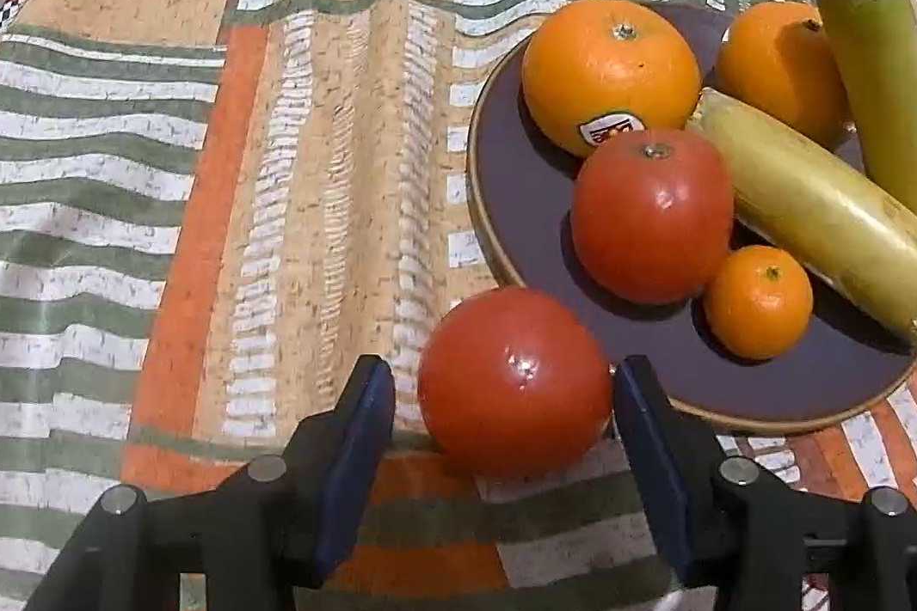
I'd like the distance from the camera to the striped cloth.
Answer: 172 millimetres from the camera.
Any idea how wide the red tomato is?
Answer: I'd say 43 millimetres.
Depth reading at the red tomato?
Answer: The red tomato sits about 107 millimetres away.
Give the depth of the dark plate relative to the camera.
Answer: I'd estimate 159 millimetres.
